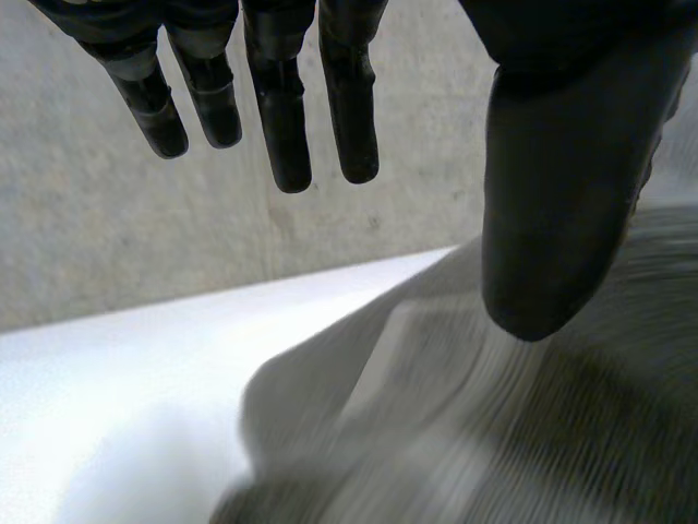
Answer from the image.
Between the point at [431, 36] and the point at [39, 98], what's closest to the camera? point at [39, 98]
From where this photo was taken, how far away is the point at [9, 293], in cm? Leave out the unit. 57
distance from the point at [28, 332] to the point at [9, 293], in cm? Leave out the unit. 6
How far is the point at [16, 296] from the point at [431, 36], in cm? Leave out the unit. 80
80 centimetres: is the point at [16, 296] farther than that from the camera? No.
